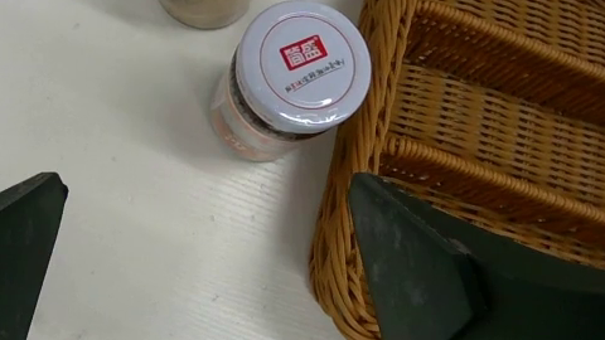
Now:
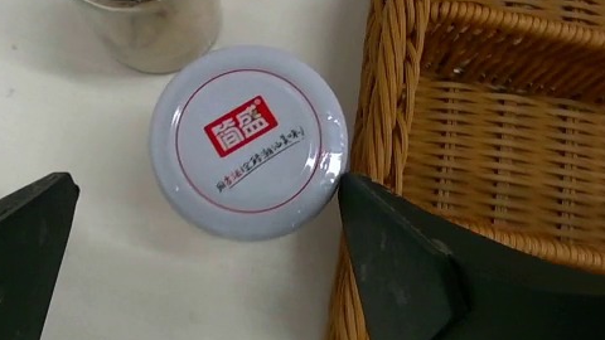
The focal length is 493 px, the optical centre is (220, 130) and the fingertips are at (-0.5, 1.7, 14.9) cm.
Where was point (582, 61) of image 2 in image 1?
[506, 58]
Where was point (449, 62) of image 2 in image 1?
[416, 50]
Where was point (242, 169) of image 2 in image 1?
[302, 80]
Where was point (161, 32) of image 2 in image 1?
out of view
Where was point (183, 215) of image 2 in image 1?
[253, 112]
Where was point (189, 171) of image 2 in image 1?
[268, 77]
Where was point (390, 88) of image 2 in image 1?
[387, 52]
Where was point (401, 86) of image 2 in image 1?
[393, 52]
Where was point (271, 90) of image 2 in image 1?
[325, 32]
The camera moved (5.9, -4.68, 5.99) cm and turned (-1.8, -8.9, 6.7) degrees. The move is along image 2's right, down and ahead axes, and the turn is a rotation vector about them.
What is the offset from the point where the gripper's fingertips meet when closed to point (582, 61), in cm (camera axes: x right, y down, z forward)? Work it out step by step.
Match in image 1: (506, 58)
Lens distortion: small
Without the rotation = (506, 58) rotated by (1.8, 8.9, -6.7) degrees = (609, -9)
Parallax in y = -9 - 61 = -70 px
Pixels from centre = -9 - 130 = -139 px
Depth = (focal length · move down - pixels from centre · move ahead) / parallax = (493 · (-4.68) - (-139) · 5.99) / (-70) = (-2307.24 - (-832.61)) / (-70) = -1474.63 / (-70) = 21.1 cm
Right of the camera ≈ 15.8 cm
Down from the camera ≈ -3.0 cm
From the fingertips = (right, down, depth) - fingertips = (15.8, -3.0, 21.1) - (-0.5, 1.7, 14.9) = (16.3, -4.7, 6.2) cm
Between the fingers? no
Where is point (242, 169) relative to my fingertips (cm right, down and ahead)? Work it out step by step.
Match in image 1: (302, 80)
Lens distortion: small
Without the rotation = (302, 80) rotated by (1.8, 8.9, -6.7) degrees = (376, 48)
Parallax in x = 376 - 242 = 134 px
Pixels from centre = 376 - 220 = 156 px
Depth = (focal length · move right - pixels from centre · move ahead) / parallax = (493 · 5.9 - 156 · 5.99) / 134 = (2908.7 - 934.44) / 134 = 1974.26 / 134 = 14.7 cm
Right of the camera = (x - centre x) · depth / focal length = (242 - 220) · 14.7 / 493 = 0.7 cm
Down from the camera = (y - centre y) · depth / focal length = (169 - 130) · 14.7 / 493 = 1.2 cm
From the fingertips = (right, down, depth) - fingertips = (0.7, 1.2, 14.7) - (-0.5, 1.7, 14.9) = (1.2, -0.5, -0.2) cm
Between the fingers? yes
